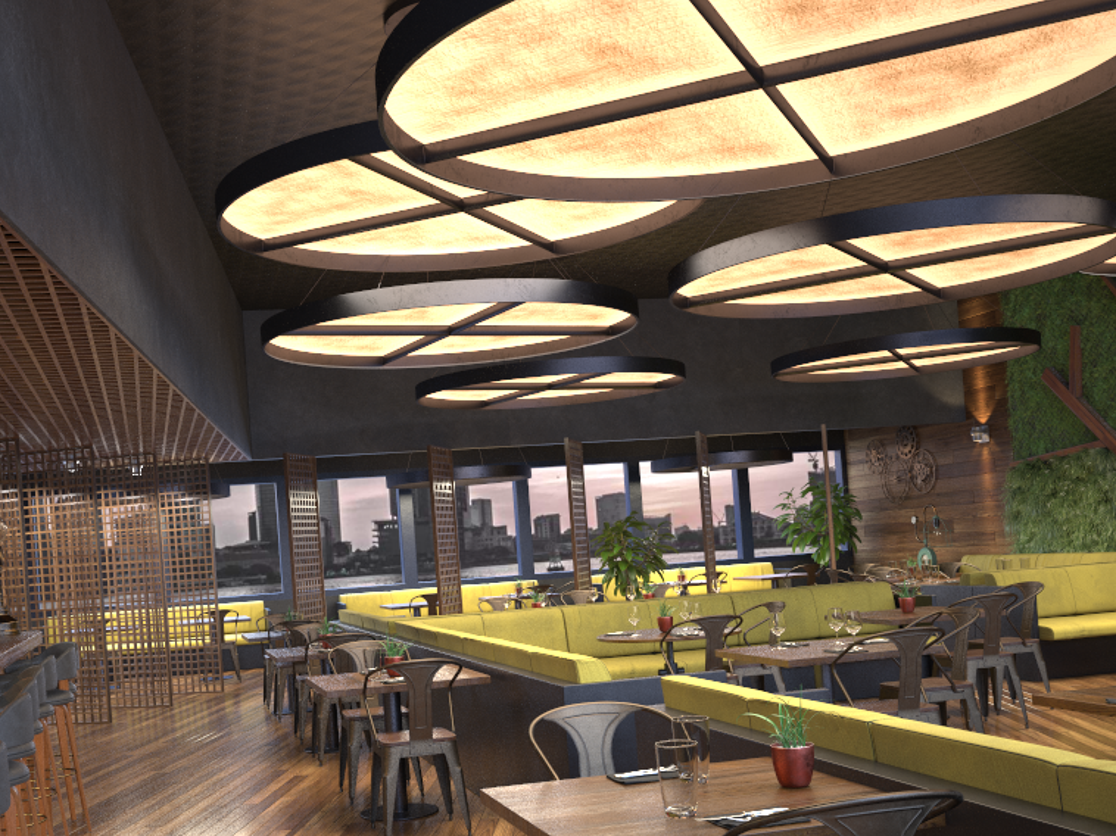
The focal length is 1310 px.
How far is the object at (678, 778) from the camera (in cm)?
318.4
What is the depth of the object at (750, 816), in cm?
308.0
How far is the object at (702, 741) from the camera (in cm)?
359.2
